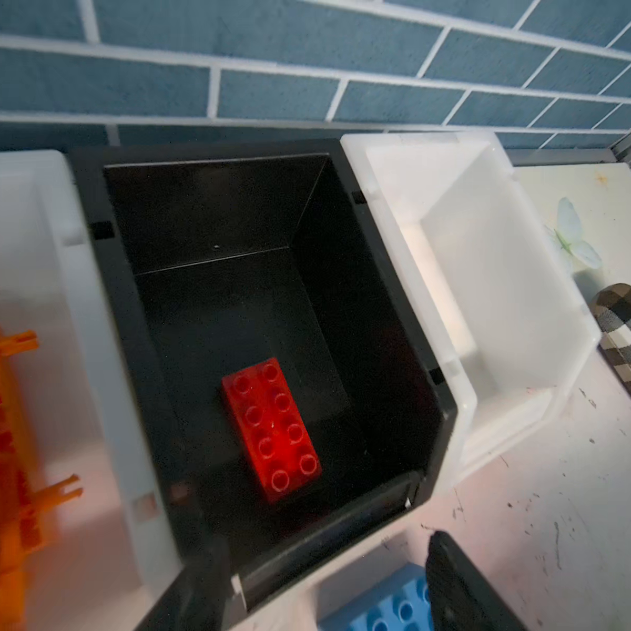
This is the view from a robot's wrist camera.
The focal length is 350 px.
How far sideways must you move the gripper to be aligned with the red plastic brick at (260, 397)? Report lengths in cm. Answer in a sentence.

The lateral offset of the red plastic brick at (260, 397) from the gripper fingertips is 3.5 cm to the left.

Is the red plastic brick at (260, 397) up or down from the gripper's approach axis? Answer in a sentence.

To aim directly at the red plastic brick at (260, 397), the end effector must shift, in its own frame, down.

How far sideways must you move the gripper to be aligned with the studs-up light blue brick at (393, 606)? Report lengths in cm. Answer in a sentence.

The lateral offset of the studs-up light blue brick at (393, 606) from the gripper fingertips is 3.3 cm to the right.

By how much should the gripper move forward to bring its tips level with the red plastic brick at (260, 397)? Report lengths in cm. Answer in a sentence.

Depth-wise, along the approach, the red plastic brick at (260, 397) lies in front of the fingers by 9.0 cm.

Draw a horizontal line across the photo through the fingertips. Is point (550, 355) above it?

Yes.

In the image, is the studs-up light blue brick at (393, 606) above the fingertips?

No.

